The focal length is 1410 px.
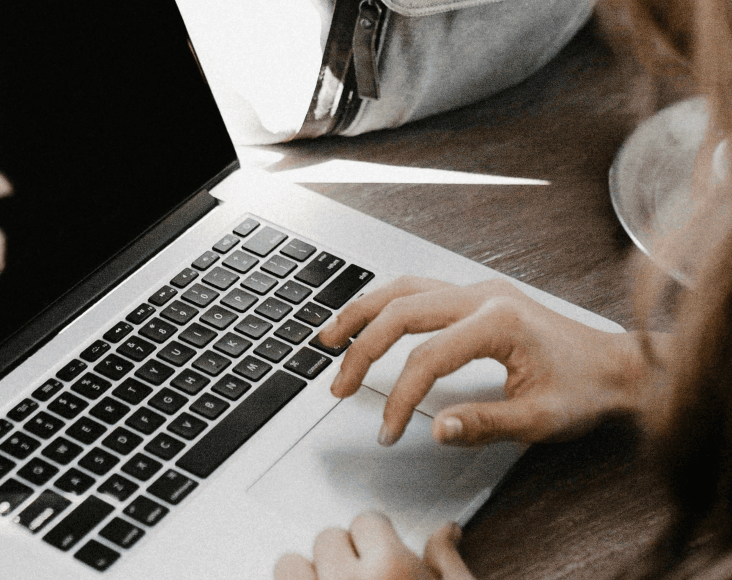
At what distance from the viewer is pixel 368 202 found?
911 millimetres

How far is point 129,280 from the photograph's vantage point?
30.9 inches

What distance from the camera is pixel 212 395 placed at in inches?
28.4

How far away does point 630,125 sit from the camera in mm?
1016

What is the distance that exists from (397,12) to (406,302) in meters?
0.24

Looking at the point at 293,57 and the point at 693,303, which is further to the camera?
the point at 293,57

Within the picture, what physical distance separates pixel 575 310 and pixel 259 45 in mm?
295

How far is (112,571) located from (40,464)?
74 millimetres

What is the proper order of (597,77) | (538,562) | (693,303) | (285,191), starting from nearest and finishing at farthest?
(693,303), (538,562), (285,191), (597,77)

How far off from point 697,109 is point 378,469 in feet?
1.41

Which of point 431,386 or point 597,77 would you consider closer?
point 431,386

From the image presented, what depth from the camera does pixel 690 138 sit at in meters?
0.98

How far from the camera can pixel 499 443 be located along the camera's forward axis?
725 mm

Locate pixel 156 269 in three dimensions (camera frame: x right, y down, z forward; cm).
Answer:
(-12, -1, 79)

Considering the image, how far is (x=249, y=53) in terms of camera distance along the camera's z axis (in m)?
0.96

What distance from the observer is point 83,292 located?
2.52ft

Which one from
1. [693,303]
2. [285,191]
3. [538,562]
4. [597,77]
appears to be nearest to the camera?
[693,303]

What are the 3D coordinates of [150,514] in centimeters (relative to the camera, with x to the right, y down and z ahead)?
(-10, 10, 65)

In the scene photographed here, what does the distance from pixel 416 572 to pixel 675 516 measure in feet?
0.38

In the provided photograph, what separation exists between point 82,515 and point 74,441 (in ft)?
0.15

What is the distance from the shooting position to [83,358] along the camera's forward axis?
73 centimetres

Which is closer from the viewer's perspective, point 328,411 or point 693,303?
point 693,303

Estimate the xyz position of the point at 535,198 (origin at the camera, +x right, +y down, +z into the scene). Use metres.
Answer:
(0.11, -0.06, 0.93)
